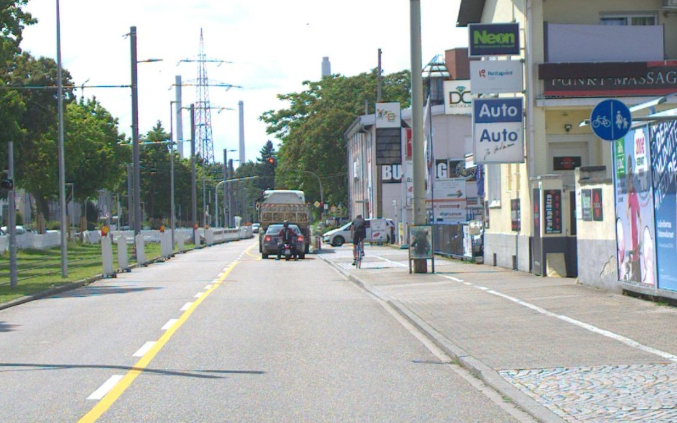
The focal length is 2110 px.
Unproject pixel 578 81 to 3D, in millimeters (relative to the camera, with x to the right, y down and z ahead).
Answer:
(5770, -3110, 50952)

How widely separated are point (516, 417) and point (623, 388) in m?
2.28

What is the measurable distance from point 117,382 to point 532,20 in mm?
33706

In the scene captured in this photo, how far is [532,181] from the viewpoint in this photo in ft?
178

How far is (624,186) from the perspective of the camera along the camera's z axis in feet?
127

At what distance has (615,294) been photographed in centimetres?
3356

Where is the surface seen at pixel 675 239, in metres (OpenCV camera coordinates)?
(5.34, 0.44, 33.45)

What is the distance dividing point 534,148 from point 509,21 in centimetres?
309

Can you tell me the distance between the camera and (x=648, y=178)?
35.8 meters

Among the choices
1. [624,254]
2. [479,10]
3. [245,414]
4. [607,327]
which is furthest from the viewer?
[479,10]

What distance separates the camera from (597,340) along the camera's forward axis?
951 inches

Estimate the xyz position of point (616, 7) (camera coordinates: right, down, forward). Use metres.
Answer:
(6.86, -5.00, 52.18)

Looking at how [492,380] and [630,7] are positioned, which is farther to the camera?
[630,7]

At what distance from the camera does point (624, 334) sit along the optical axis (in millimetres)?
25141

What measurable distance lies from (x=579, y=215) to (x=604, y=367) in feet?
91.0

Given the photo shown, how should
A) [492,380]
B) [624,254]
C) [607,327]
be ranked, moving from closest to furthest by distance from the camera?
[492,380] < [607,327] < [624,254]

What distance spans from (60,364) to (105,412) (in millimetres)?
6009

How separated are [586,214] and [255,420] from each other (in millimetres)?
33038

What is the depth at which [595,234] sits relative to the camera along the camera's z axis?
42.3 m

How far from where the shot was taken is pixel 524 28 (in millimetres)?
51434

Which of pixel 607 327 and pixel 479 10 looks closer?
pixel 607 327

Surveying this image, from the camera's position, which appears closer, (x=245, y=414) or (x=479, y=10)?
(x=245, y=414)

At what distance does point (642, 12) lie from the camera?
5107 cm
